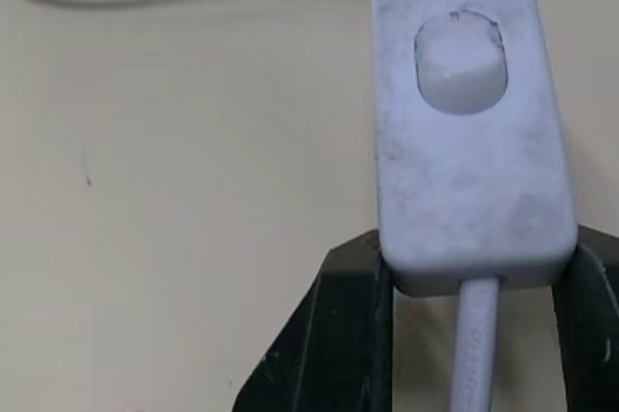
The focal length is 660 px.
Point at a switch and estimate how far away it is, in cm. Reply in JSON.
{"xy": [468, 105], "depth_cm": 8.8}
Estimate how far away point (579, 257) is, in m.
0.082
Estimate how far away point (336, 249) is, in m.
0.089
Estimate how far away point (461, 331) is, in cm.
8.1
